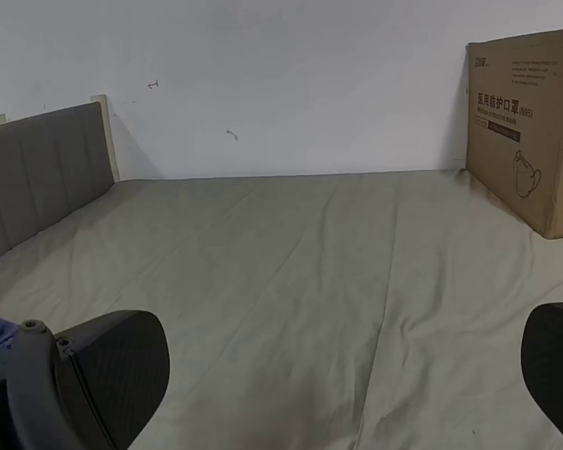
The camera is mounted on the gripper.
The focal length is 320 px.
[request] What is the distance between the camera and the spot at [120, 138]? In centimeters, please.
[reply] The camera is 129.8 cm from the spot at [120, 138].
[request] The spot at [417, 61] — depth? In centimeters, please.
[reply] It's about 96.3 cm away.
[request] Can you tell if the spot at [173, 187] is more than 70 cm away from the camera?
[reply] Yep
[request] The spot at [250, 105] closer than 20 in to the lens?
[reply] Nope
